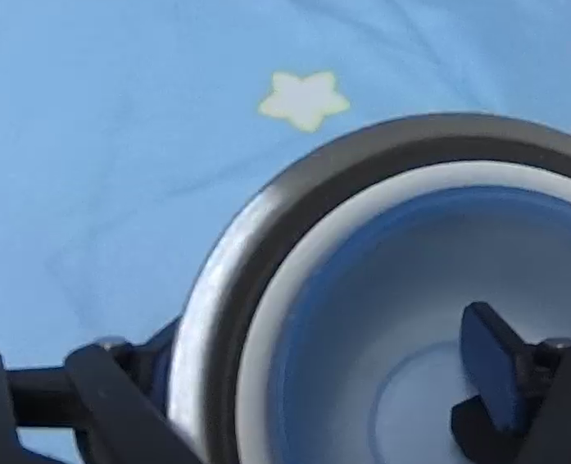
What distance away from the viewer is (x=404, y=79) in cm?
27.0

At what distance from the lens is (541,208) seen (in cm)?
13.7

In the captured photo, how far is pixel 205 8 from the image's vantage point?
289mm

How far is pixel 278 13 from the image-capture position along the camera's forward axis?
29.0 centimetres

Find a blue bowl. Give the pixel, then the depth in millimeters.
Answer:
[432,294], 150 millimeters

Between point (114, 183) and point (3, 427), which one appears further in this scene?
point (114, 183)

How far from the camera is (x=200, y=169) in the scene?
0.771 feet

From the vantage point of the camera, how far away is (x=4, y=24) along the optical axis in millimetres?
274

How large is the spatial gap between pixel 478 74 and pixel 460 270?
0.162 metres

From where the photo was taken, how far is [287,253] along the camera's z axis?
12.7cm

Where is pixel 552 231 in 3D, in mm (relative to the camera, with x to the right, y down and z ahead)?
(65, 1, 139)

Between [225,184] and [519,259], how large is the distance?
0.121 metres

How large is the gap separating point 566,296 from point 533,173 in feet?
0.113

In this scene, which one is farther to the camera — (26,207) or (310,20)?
(310,20)

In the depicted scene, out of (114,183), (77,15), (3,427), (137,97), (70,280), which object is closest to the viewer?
(3,427)

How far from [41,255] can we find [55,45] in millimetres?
115

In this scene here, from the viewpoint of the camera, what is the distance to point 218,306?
11.6 cm

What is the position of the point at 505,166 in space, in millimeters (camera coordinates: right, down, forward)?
(51, -15, 135)

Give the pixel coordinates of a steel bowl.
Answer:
(318,155)
